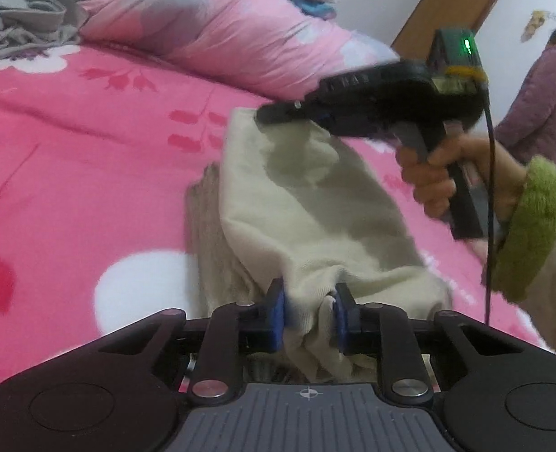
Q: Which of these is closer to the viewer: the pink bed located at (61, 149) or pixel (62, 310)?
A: pixel (62, 310)
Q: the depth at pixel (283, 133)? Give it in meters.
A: 0.256 meters
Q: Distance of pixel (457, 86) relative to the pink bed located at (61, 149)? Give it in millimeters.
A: 329 millimeters
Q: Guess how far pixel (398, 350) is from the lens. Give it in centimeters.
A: 7.4 centimeters
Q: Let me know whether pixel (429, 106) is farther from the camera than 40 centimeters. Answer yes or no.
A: no
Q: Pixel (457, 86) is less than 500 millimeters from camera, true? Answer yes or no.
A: yes
